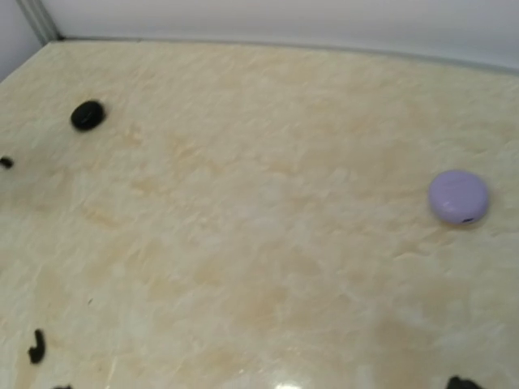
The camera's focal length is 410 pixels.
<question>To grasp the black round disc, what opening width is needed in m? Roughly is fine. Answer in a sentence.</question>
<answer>To fit around the black round disc, the fingers should spread 0.05 m.</answer>
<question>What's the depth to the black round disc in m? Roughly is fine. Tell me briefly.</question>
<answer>The depth at the black round disc is 0.51 m.</answer>
